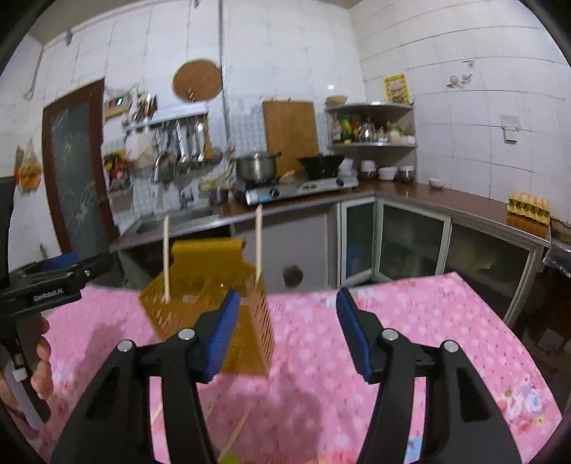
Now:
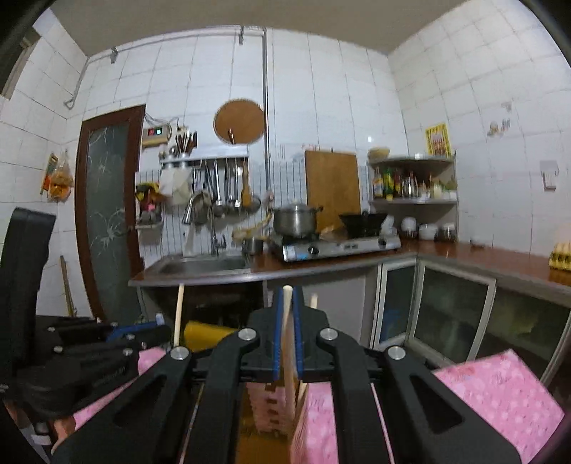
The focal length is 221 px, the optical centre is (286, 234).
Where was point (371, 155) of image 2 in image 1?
[328, 102]
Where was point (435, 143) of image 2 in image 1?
[393, 91]
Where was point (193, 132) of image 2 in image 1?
[154, 96]
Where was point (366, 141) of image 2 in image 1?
[323, 90]
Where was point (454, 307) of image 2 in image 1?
[414, 242]
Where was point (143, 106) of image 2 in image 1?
[101, 81]
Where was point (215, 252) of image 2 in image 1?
[184, 207]
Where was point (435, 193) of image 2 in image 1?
[393, 137]
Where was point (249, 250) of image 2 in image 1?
[215, 199]
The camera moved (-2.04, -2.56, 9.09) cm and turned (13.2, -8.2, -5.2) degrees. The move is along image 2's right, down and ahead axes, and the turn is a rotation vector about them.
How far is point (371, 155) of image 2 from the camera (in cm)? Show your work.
Same point in image 1: (328, 102)
Lens distortion: too large to triangulate
Depth ~ 158.2 cm
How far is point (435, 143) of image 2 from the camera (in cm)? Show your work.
Same point in image 1: (393, 91)
Lens distortion: too large to triangulate
Depth ~ 141.2 cm
